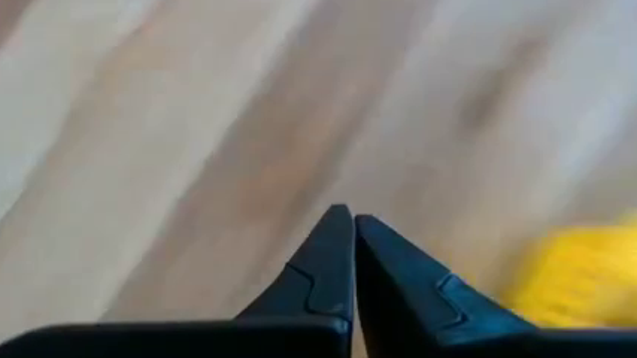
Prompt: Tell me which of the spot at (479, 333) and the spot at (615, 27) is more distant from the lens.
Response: the spot at (615, 27)

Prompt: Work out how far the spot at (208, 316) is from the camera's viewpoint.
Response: 19.3 centimeters

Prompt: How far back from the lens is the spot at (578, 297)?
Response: 15.6 centimeters

